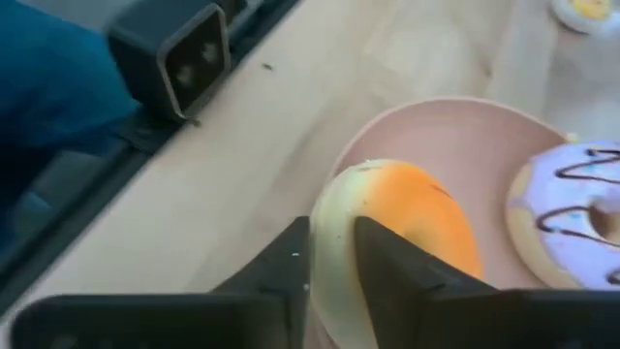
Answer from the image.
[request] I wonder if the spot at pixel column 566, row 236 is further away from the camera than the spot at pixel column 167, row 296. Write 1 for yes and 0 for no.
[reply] 1
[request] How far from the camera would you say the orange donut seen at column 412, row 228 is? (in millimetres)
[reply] 109 mm.
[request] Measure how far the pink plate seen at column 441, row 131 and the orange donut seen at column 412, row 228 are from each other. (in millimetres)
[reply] 90 mm.
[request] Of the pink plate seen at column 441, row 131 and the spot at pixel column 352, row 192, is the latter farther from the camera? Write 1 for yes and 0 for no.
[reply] 0
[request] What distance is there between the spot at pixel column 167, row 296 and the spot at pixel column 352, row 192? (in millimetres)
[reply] 76 mm.
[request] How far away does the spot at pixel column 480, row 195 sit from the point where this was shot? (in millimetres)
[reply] 171 mm.
